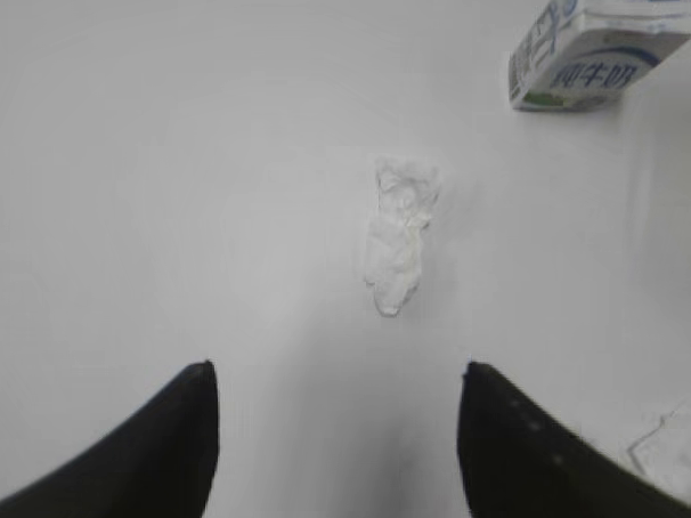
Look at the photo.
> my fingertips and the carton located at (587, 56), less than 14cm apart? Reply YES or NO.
NO.
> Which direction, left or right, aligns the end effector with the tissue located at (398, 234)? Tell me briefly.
Confirmed: right.
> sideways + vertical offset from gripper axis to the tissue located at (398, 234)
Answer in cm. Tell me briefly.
It's 4.1cm right and 4.1cm down.
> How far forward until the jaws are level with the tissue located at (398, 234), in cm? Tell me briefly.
23.1cm or so.
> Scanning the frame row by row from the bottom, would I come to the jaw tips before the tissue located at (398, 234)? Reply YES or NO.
YES.
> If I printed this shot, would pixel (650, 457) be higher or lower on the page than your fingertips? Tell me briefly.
Pixel (650, 457) is lower in the shot.
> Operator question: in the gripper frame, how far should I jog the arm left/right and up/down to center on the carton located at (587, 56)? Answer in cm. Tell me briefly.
Shift 14.1cm right and 6.3cm up.
